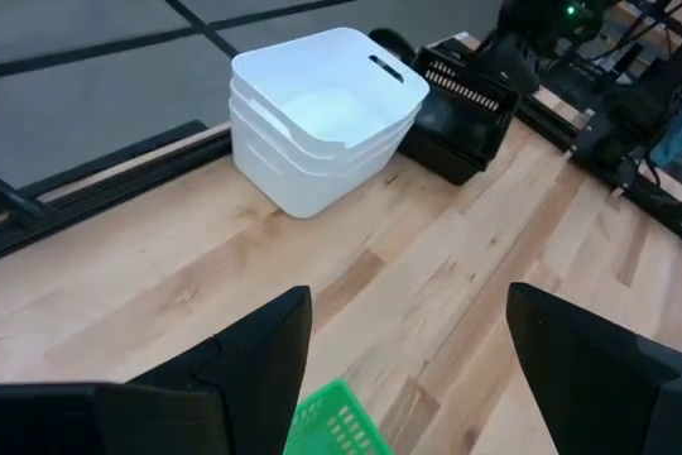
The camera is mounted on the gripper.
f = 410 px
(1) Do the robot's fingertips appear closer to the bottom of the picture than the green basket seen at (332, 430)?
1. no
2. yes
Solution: 1.
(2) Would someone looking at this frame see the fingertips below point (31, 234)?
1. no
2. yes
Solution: 2.
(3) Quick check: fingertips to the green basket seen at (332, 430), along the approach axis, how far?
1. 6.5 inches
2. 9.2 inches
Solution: 1.
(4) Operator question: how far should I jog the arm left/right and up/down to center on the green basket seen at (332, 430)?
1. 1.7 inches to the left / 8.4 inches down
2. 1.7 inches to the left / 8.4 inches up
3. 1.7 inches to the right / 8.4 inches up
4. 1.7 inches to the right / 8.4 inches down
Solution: 1.
